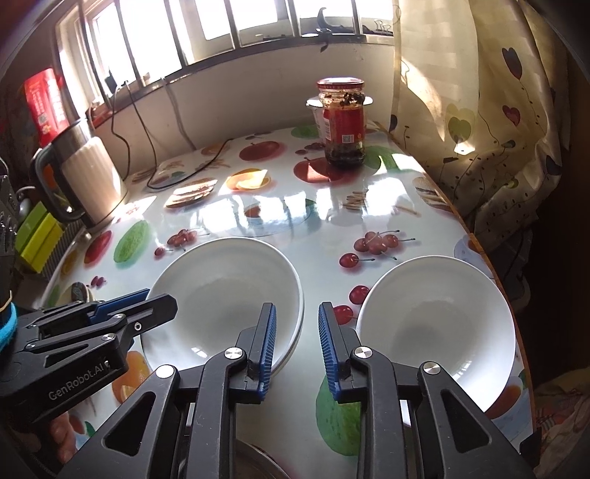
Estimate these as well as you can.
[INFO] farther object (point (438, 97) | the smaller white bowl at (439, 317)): Point (438, 97)
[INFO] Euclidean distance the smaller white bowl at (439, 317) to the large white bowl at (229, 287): 15.6 centimeters
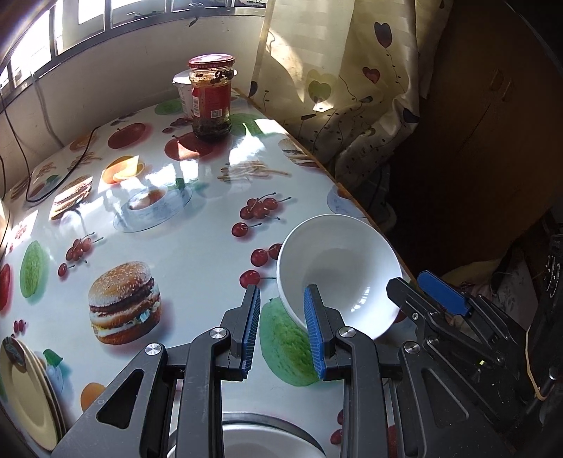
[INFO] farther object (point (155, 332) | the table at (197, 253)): The table at (197, 253)
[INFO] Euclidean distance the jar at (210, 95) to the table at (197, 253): 21.3 centimeters
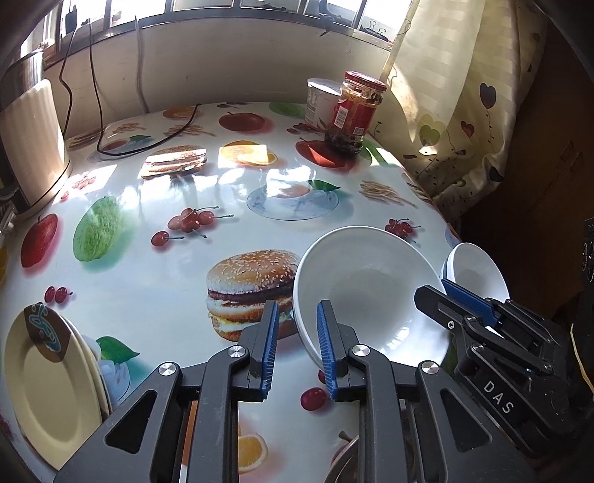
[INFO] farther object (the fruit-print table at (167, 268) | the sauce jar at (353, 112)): The sauce jar
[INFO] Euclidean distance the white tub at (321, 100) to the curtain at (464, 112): 41.8 centimeters
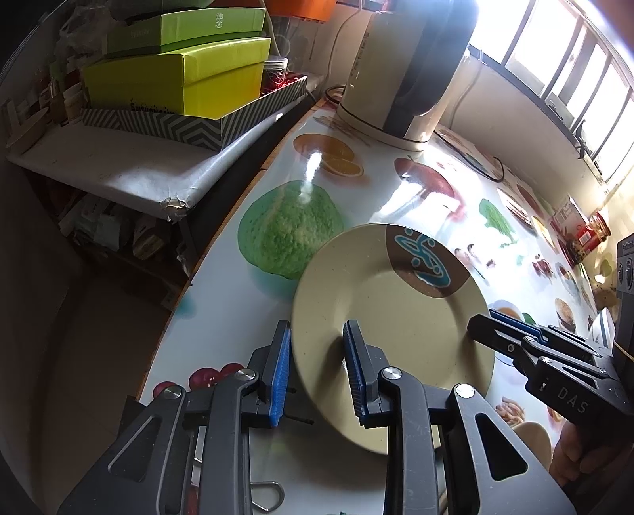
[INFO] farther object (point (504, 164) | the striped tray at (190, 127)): Point (504, 164)
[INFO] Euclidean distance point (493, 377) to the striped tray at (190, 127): 34.9 centimeters
